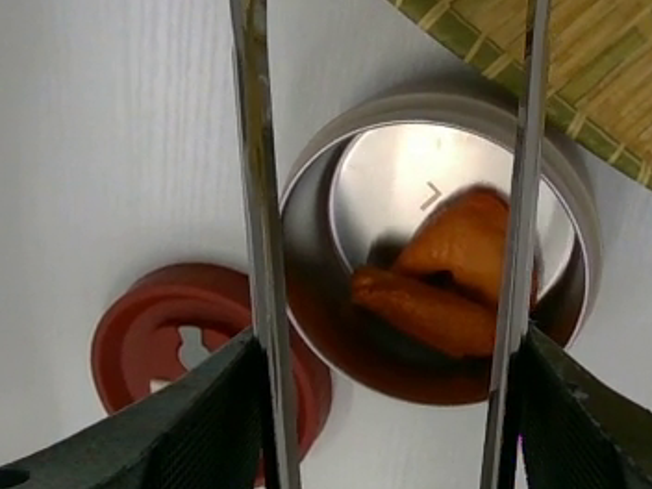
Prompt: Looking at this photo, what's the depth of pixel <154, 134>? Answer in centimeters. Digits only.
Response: 32

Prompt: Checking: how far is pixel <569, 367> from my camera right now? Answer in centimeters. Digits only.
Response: 11

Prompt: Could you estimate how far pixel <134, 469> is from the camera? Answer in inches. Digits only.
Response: 3

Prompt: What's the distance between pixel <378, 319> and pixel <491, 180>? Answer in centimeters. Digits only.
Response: 7

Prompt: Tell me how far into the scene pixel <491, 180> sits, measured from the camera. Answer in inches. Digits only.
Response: 11

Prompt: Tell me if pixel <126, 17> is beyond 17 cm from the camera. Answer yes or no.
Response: Yes.

